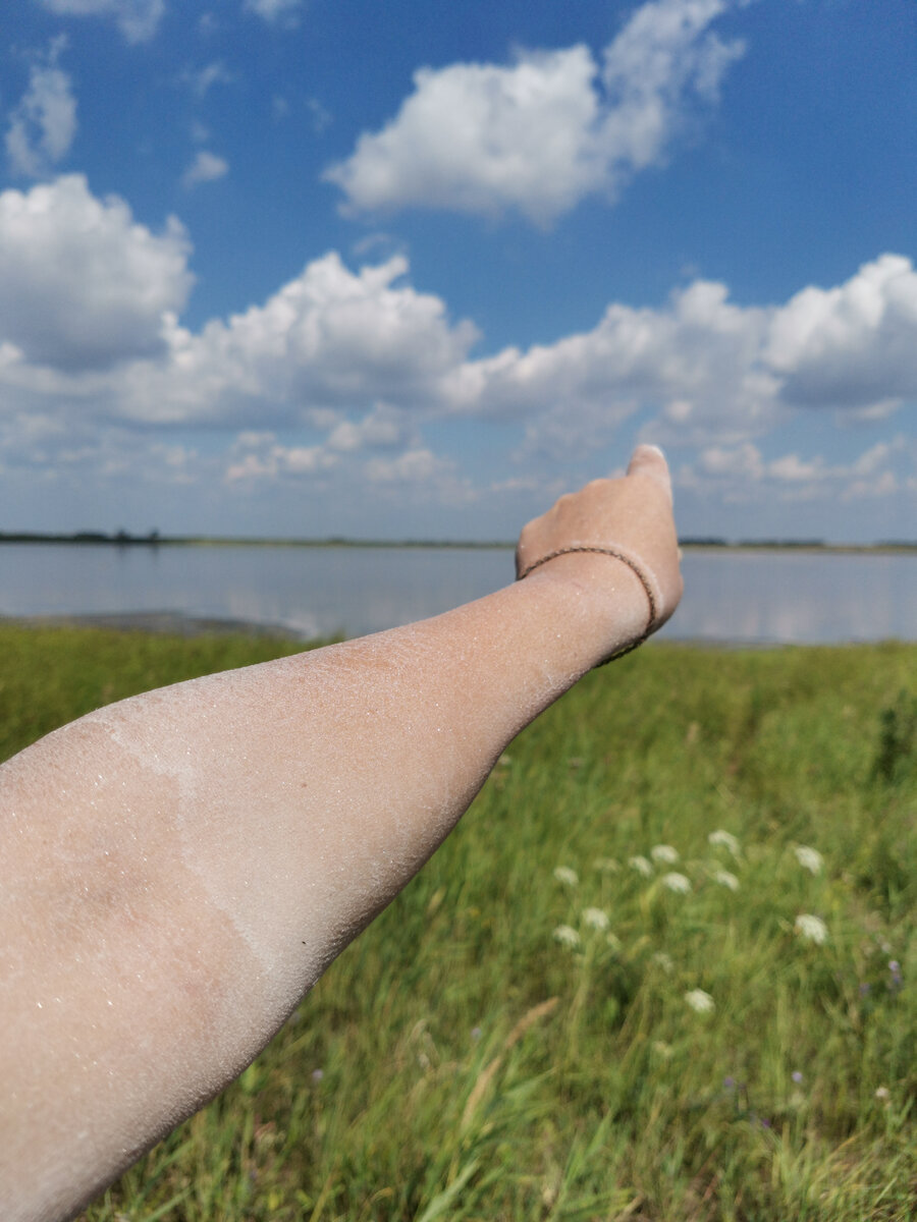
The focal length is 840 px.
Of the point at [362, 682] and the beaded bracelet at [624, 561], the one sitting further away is the beaded bracelet at [624, 561].
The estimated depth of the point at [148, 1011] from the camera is 23.9 cm.
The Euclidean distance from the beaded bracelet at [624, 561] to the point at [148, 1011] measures 28.0 cm.
